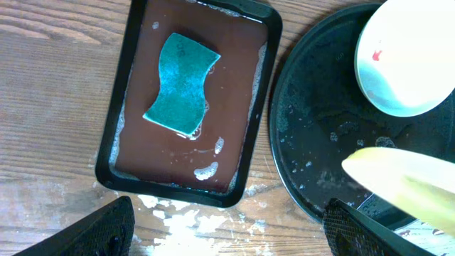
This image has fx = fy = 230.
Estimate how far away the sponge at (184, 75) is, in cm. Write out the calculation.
Real span ~ 12.3 cm
Edges: (170, 129), (194, 40)
Span in pixels = sqrt((194 - 170)**2 + (129 - 40)**2) = 92 px
Depth = focal length * real span / span in pixels = 230 * 12.3 / 92 = 30.8 cm
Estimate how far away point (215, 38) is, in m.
0.318
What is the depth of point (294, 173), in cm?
35.3
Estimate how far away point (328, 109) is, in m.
0.355
